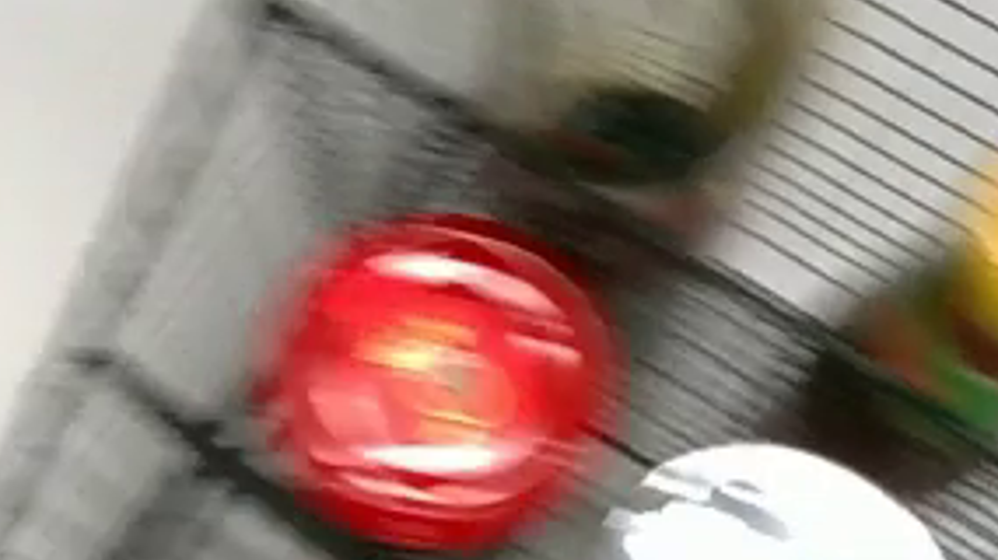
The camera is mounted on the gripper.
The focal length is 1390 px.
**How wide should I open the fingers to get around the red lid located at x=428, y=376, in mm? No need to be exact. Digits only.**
63

